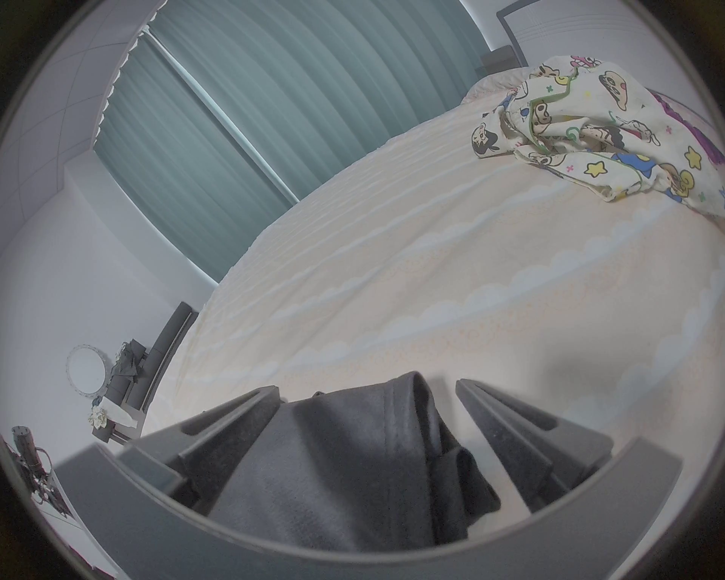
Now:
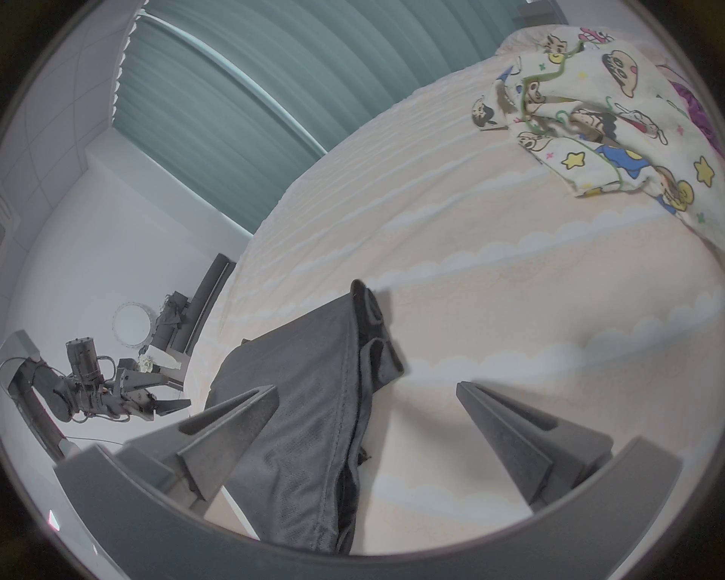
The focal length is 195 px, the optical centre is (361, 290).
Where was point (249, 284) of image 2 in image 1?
[213, 336]
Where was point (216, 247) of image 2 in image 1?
[179, 294]
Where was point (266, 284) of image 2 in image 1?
[234, 336]
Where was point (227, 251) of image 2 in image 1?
[190, 299]
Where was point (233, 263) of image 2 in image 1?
[196, 312]
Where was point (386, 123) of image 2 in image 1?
[364, 168]
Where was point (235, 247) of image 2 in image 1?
[199, 296]
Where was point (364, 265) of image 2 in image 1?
[386, 301]
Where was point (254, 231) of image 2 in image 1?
[220, 279]
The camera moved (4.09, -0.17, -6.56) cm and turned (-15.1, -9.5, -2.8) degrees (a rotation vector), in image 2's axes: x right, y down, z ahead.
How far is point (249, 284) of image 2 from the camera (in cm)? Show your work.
Match in image 1: (213, 336)
Lens distortion: too large to triangulate
Depth ~ 50.9 cm
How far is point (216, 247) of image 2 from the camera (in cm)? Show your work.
Match in image 1: (179, 294)
Lens distortion: too large to triangulate
Depth ~ 198.5 cm
